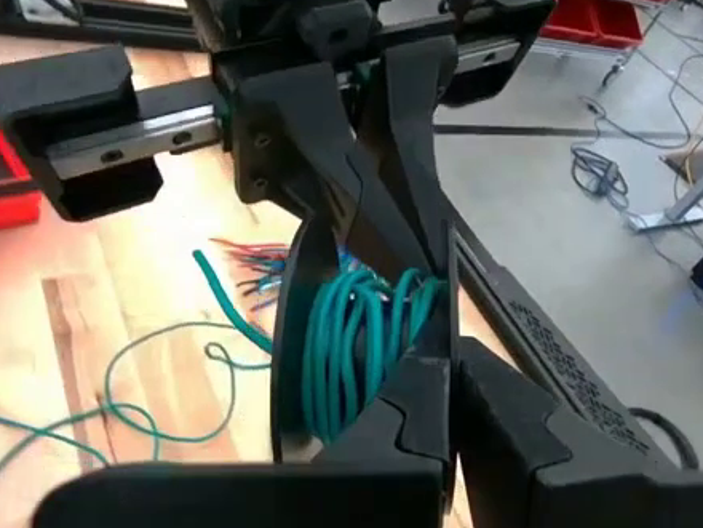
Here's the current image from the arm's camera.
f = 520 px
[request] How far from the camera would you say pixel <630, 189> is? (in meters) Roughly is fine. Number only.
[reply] 2.5
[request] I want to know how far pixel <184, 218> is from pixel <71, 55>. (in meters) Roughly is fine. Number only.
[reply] 0.4
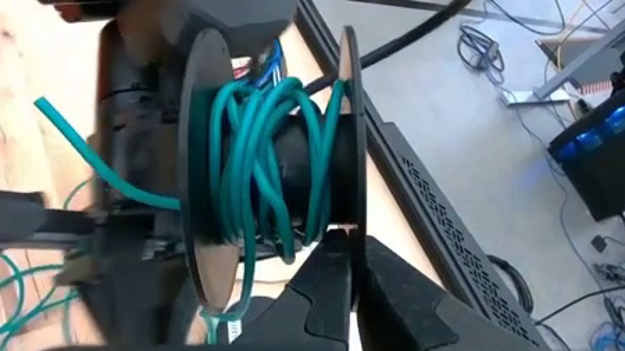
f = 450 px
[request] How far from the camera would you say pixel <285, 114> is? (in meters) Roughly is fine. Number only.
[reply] 0.1
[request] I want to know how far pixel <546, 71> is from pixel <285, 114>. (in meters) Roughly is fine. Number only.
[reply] 3.2
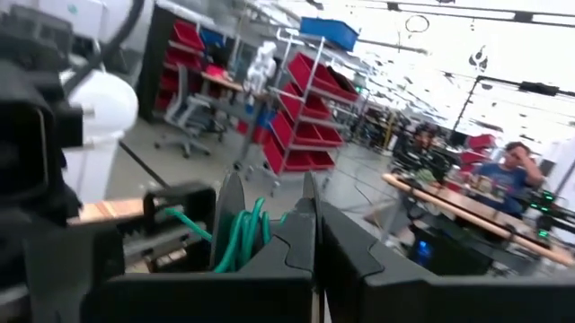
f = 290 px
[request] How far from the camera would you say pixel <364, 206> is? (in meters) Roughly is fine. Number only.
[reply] 3.8
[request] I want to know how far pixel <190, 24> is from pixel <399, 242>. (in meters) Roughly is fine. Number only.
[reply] 4.1
